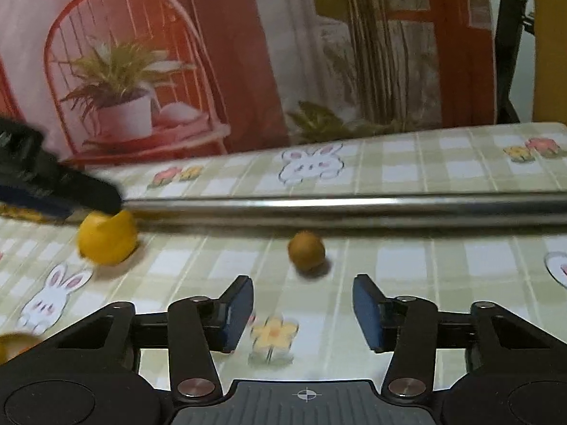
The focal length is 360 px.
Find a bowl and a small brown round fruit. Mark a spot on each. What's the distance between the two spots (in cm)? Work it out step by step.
Bowl: pixel (23, 340), depth ~ 21.1 cm
Small brown round fruit: pixel (306, 251), depth ~ 25.0 cm
Gap across the image ~ 24.7 cm
Depth gap = 25.0 - 21.1 = 3.9 cm
Total distance = sqrt(gap across the image**2 + depth gap**2) = sqrt(24.7**2 + 3.9**2) = 25.0 cm
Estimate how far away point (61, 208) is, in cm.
14.4
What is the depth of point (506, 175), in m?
0.305
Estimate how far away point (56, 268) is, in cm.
32.9
